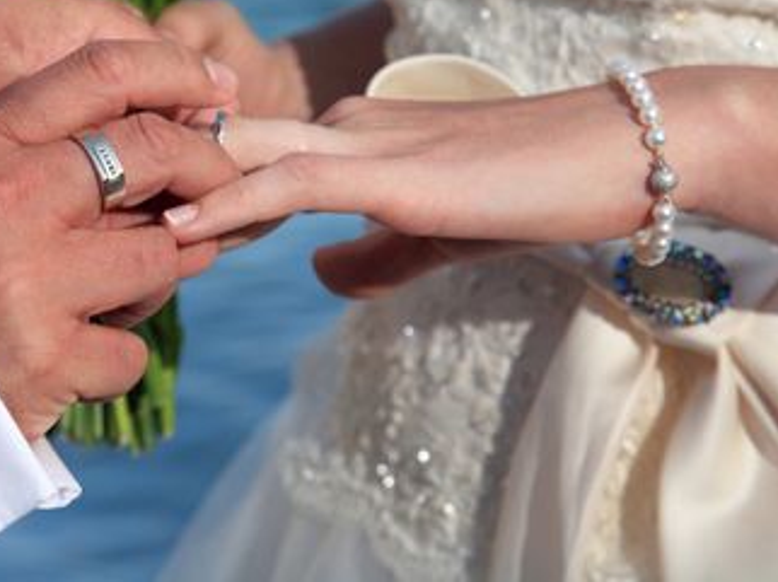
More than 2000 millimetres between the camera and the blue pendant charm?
No
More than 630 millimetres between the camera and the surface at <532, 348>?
Yes
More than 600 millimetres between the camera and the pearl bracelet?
Yes
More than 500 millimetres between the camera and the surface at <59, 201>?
Yes
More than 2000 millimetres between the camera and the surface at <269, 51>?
No
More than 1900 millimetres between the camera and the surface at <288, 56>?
No
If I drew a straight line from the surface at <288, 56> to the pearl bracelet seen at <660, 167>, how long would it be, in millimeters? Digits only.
270
